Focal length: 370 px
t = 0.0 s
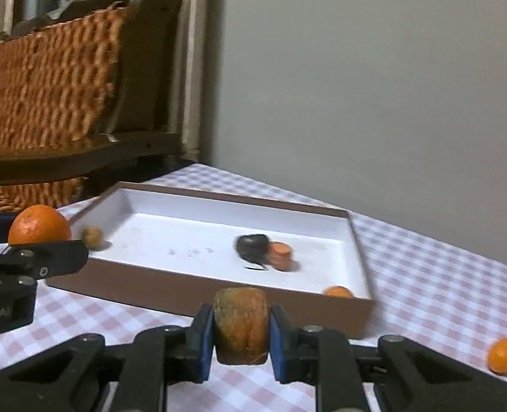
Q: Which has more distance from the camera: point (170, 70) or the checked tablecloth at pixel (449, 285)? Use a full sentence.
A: Seen from the camera, of the checked tablecloth at pixel (449, 285) and point (170, 70) the further one is point (170, 70).
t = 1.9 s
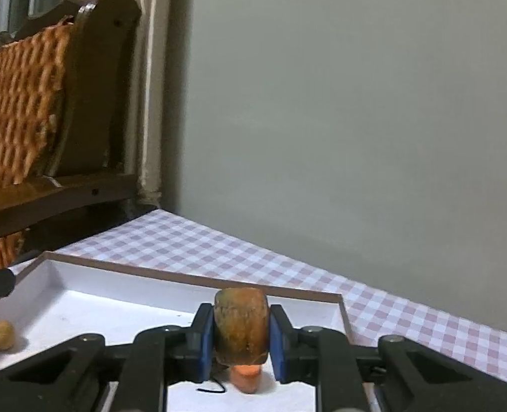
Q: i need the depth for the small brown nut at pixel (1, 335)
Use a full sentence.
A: The distance from the camera to the small brown nut at pixel (1, 335) is 0.264 meters.
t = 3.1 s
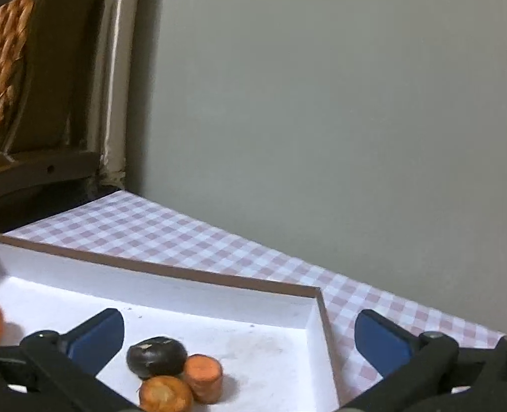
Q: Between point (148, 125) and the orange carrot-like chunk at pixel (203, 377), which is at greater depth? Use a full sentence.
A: Seen from the camera, of point (148, 125) and the orange carrot-like chunk at pixel (203, 377) the further one is point (148, 125).
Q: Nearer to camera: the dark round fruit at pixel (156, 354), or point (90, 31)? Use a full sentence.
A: In the comparison between the dark round fruit at pixel (156, 354) and point (90, 31), the closer to the camera is the dark round fruit at pixel (156, 354).
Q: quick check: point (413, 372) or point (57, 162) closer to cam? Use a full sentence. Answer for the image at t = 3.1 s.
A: Measured from the camera, the closer of point (413, 372) and point (57, 162) is point (413, 372).
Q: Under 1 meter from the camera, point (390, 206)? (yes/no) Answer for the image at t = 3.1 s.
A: Yes
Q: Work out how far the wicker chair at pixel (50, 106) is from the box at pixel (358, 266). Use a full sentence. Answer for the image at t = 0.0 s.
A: The estimated distance from the box at pixel (358, 266) to the wicker chair at pixel (50, 106) is 0.815 meters.
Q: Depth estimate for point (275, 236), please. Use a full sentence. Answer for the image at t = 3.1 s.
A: Relative to the camera, point (275, 236) sits at a depth of 0.519 meters.
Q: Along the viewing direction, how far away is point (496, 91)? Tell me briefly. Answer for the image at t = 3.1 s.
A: The camera's distance to point (496, 91) comes out to 0.330 meters.
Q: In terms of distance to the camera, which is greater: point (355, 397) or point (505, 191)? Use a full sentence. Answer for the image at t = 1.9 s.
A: Comparing how far point (355, 397) and point (505, 191) are from the camera, the farther is point (505, 191).
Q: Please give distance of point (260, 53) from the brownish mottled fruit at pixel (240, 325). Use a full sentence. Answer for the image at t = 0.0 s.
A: A straight line from point (260, 53) to the brownish mottled fruit at pixel (240, 325) would be 0.677 meters long.
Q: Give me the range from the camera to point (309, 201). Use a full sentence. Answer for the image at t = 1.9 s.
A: Judging by eye, point (309, 201) is 0.549 meters from the camera.
